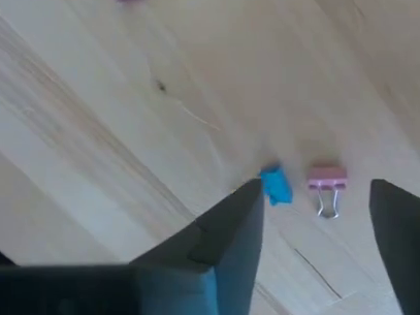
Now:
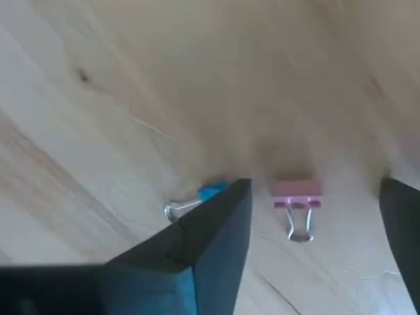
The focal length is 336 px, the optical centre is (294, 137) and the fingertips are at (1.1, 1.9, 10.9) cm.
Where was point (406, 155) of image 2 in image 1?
[412, 144]
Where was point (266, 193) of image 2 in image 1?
[302, 178]
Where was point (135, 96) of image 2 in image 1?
[200, 100]
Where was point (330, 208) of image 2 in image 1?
[352, 190]
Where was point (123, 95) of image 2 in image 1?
[190, 100]
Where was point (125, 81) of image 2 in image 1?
[192, 89]
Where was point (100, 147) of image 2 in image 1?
[170, 142]
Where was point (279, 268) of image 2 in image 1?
[309, 240]
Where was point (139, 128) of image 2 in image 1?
[202, 126]
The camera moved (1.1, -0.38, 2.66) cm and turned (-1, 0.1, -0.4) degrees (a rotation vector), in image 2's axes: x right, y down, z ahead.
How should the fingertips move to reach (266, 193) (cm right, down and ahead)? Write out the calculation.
Match in image 1: (302, 178)
Lens distortion: small
Without the rotation = (302, 178) rotated by (1, -0.1, 0.4) degrees = (301, 172)
Disparity in x = 301 - 266 = 35 px
Pixels from centre = 301 - 294 = 7 px
Depth = (focal length * move right - pixels from centre * move ahead) / disparity = (336 * 1.1 - 7 * 2.66) / 35 = (369.6 - 18.62) / 35 = 350.98 / 35 = 10.0 cm
Right of the camera = (x - centre x) * depth / focal length = (266 - 294) * 10.0 / 336 = -0.8 cm
Down from the camera = (y - centre y) * depth / focal length = (193 - 137) * 10.0 / 336 = 1.7 cm
Offset = (right, down, depth) - fingertips = (-0.8, 1.7, 10.0) - (1.1, 1.9, 10.9) = (-1.9, -0.2, -0.9) cm
Between the fingers? yes
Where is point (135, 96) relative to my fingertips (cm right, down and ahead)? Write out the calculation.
Match in image 1: (200, 100)
Lens distortion: small
Without the rotation = (200, 100) rotated by (1, -0.1, 0.4) degrees = (199, 93)
Disparity in x = 199 - 135 = 64 px
Pixels from centre = 199 - 294 = -95 px
Depth = (focal length * move right - pixels from centre * move ahead) / disparity = (336 * 1.1 - (-95) * 2.66) / 64 = (369.6 - (-252.7)) / 64 = 622.3 / 64 = 9.7 cm
Right of the camera = (x - centre x) * depth / focal length = (135 - 294) * 9.7 / 336 = -4.6 cm
Down from the camera = (y - centre y) * depth / focal length = (96 - 137) * 9.7 / 336 = -1.2 cm
Offset = (right, down, depth) - fingertips = (-4.6, -1.2, 9.7) - (1.1, 1.9, 10.9) = (-5.7, -3.1, -1.2) cm
Between the fingers? no
